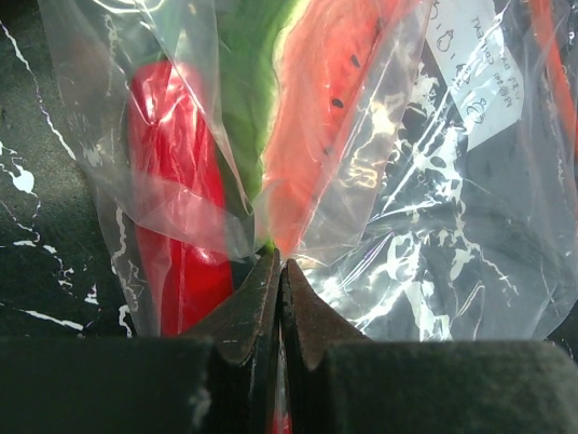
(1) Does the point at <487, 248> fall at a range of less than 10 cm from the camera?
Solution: No
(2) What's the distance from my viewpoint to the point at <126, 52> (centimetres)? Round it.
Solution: 14 cm from the camera.
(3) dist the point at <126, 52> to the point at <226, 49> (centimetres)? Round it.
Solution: I'd say 3 cm.
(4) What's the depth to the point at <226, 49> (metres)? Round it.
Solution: Estimated at 0.15 m.
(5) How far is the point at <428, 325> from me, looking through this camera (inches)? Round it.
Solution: I'd say 8 in.
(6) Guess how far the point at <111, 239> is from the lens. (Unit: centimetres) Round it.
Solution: That's 14 cm.
